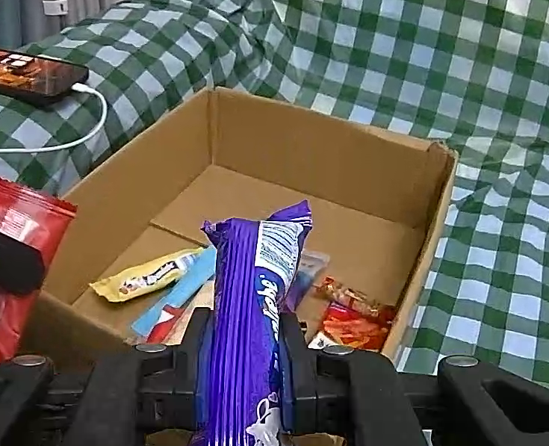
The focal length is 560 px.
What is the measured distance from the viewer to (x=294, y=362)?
10.7cm

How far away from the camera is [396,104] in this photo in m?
0.811

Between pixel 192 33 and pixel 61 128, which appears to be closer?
pixel 61 128

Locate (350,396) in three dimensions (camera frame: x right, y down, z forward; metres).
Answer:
(0.012, 0.028, 0.087)

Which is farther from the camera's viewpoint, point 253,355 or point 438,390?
point 253,355

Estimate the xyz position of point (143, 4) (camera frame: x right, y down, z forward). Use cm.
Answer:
(-18.7, -31.6, 75.0)

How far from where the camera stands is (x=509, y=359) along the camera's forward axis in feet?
1.565

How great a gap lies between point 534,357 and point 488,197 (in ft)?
0.843

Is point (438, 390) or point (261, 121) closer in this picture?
point (438, 390)

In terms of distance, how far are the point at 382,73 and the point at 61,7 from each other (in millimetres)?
595

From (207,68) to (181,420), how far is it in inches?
26.86

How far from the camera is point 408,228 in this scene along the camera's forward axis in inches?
23.19

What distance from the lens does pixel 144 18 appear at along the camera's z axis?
692 millimetres

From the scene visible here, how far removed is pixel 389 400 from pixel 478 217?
0.611 meters

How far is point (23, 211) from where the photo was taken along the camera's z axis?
221mm

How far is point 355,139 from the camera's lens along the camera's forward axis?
566 mm

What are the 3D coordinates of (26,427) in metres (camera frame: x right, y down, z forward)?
(-0.037, 0.032, 0.075)

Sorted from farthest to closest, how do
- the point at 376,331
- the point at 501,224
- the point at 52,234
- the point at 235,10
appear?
the point at 235,10
the point at 501,224
the point at 376,331
the point at 52,234

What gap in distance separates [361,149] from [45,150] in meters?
0.310

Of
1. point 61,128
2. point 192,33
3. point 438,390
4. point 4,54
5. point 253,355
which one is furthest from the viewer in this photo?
point 192,33

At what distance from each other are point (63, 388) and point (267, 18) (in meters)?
0.809

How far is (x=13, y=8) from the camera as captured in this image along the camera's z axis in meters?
0.930

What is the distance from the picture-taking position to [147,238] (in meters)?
0.553
